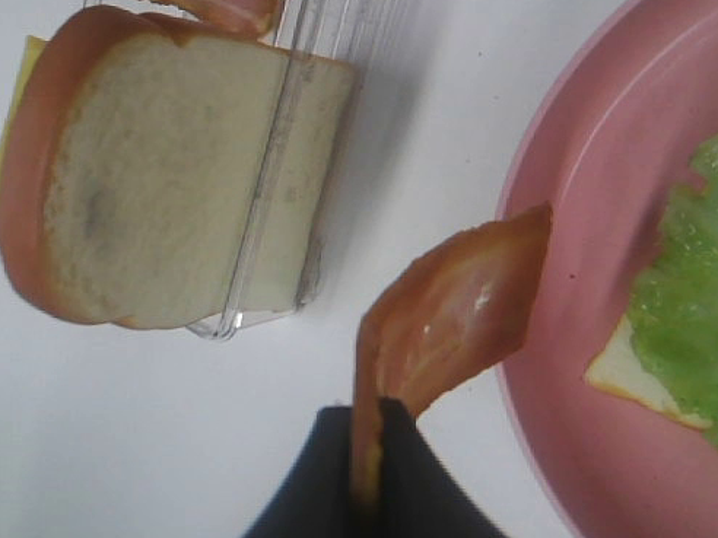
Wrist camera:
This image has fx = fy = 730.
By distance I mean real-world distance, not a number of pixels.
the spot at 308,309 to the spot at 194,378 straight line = 8.0 cm.
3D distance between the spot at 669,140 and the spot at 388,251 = 11.1 cm.
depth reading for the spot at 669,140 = 22.3 cm.
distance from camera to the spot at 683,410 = 20.5 cm.
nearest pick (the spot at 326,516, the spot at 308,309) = The spot at 326,516.
